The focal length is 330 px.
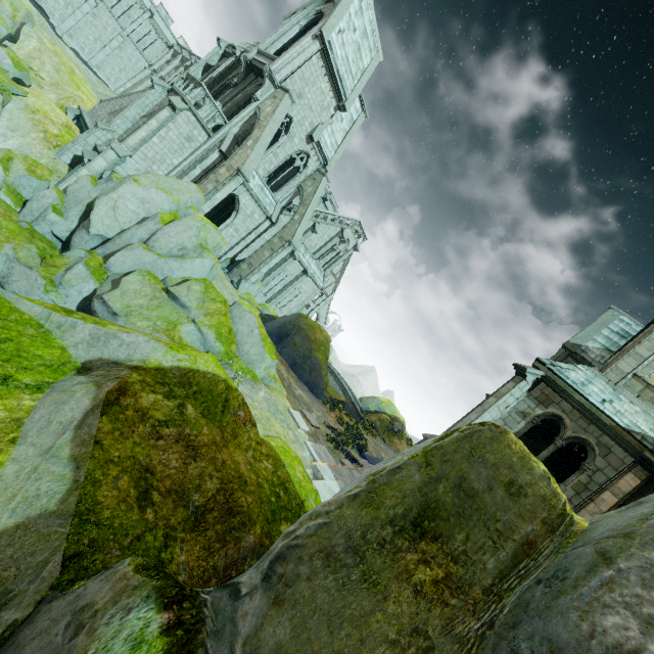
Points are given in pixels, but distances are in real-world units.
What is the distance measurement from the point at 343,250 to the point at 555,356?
23.8 m

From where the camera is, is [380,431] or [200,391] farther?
[380,431]

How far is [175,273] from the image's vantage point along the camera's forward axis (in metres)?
15.1

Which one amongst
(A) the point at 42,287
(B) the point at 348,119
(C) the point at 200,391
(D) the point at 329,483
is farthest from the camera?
(B) the point at 348,119

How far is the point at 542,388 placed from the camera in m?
11.7

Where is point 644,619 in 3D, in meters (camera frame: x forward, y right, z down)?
(1.02, 0.99, 0.91)

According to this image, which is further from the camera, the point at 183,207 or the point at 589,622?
the point at 183,207

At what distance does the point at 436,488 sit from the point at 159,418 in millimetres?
2820

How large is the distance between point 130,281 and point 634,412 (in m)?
19.6

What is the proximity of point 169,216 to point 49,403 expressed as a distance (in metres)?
16.3

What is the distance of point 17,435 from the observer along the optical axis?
2760 millimetres

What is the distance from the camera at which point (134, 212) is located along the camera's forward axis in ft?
56.4

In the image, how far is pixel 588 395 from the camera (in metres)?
10.9

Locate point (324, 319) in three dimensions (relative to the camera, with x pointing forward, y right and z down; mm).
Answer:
(50844, -397, -1192)

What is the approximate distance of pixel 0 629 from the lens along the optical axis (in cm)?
164

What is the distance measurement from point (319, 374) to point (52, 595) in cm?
2107

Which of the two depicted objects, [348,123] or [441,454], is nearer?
[441,454]

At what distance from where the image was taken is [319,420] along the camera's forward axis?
60.3ft

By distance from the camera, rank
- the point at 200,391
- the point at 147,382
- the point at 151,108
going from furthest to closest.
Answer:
the point at 151,108
the point at 200,391
the point at 147,382

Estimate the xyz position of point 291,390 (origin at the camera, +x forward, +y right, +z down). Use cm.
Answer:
(1789, -193, 349)

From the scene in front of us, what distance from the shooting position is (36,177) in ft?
59.3

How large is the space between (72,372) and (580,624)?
4552 mm

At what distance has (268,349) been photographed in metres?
14.8
